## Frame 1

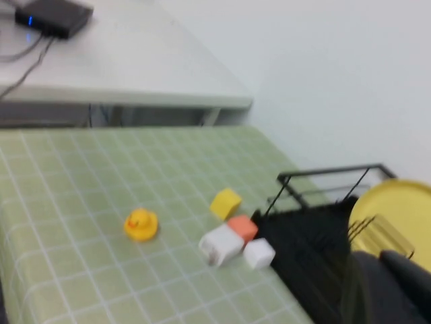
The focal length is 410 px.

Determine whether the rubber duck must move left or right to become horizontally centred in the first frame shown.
Right.
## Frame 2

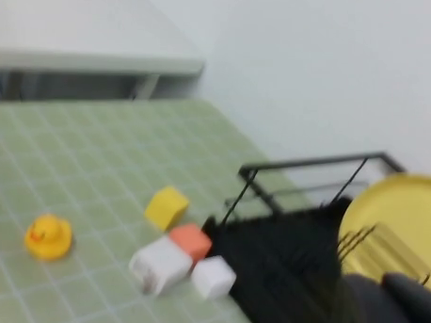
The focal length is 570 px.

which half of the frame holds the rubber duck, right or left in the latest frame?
Left.
